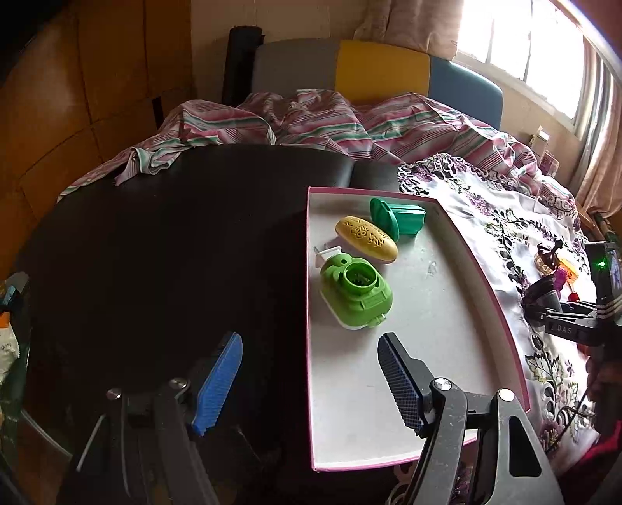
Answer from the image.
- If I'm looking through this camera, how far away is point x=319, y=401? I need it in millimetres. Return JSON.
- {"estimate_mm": 157}
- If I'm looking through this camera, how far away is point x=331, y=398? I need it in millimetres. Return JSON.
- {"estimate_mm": 159}
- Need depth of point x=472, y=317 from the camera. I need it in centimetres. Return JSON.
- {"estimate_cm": 20.4}
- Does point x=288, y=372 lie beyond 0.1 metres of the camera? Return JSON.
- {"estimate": true}
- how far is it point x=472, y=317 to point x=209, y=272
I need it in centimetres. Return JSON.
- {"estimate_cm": 28.4}
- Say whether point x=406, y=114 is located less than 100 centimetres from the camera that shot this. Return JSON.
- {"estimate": true}
